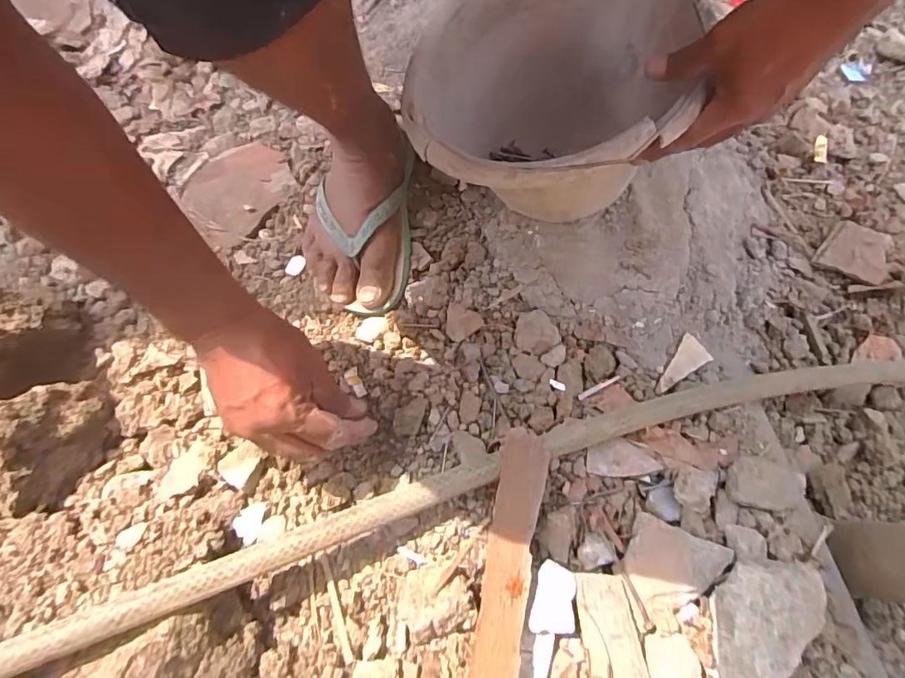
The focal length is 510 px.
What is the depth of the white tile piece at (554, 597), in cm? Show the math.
Edges: (555, 562), (550, 634)
True size: about 5.6 cm
Size in the image = sqrt((555 - 550)^2 + (634 - 562)^2) = 72 px
Distance from the camera = focal length * true size / size in the image = 510 * 5.6 / 72 = 39.7 cm
